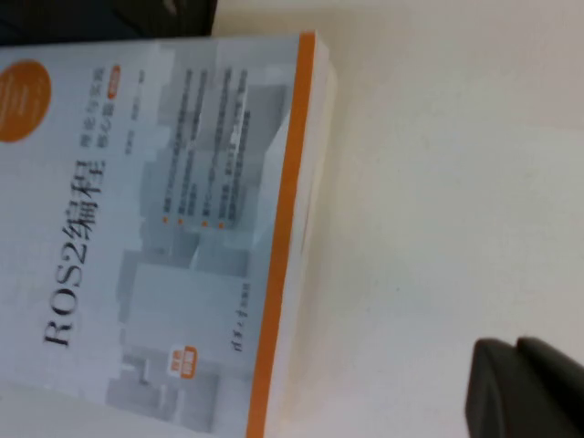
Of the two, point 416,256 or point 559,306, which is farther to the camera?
point 416,256

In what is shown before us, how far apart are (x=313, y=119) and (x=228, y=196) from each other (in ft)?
0.179

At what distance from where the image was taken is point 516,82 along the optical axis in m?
0.272

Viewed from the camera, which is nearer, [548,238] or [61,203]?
[548,238]

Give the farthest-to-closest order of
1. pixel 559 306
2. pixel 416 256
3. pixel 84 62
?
pixel 84 62
pixel 416 256
pixel 559 306

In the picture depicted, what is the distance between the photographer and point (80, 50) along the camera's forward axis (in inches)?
12.08

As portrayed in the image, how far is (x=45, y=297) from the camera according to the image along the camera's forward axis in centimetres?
28.9

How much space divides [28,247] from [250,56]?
15.6 cm

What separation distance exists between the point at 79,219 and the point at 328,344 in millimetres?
144

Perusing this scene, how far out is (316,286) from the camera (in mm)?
284

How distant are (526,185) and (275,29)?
17.3 cm

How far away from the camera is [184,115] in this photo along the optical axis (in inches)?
10.73

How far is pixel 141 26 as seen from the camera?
0.284 metres

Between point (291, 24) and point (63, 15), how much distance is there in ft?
0.415

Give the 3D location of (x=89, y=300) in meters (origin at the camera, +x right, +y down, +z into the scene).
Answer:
(-0.099, 0.034, 0.278)

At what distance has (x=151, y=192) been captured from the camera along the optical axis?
10.74 inches

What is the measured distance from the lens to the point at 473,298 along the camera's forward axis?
0.837 ft

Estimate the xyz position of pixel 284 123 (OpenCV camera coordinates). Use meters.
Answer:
(-0.001, -0.051, 0.253)

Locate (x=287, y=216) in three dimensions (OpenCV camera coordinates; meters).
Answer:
(0.000, -0.008, 0.246)

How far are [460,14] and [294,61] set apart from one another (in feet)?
0.333

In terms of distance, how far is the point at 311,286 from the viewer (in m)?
0.285

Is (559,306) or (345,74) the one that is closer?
(559,306)

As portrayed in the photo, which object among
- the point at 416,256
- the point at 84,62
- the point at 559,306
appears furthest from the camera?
the point at 84,62
